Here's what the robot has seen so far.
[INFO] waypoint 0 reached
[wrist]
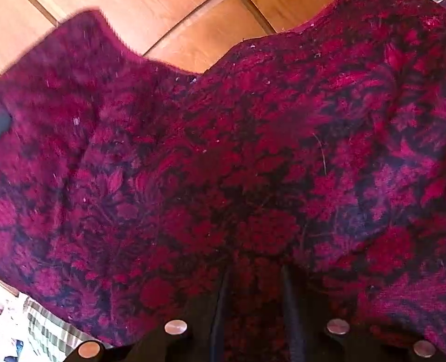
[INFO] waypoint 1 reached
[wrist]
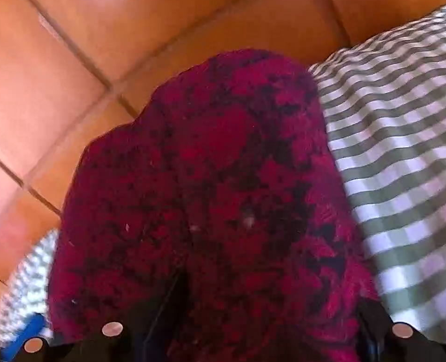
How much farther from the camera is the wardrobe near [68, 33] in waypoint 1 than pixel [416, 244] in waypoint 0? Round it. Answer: 31 cm
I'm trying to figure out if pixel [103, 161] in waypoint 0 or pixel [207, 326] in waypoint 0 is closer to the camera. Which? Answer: Pixel [207, 326] in waypoint 0
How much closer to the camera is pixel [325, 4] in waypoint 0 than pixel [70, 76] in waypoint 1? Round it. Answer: 7 cm
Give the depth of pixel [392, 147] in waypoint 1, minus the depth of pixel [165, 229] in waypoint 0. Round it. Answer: 10 cm
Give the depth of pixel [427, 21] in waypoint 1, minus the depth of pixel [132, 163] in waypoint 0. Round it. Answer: 16 cm
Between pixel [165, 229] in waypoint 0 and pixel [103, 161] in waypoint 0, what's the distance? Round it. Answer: Approximately 7 cm
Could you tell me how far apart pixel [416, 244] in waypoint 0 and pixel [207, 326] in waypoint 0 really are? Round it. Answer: Approximately 8 cm
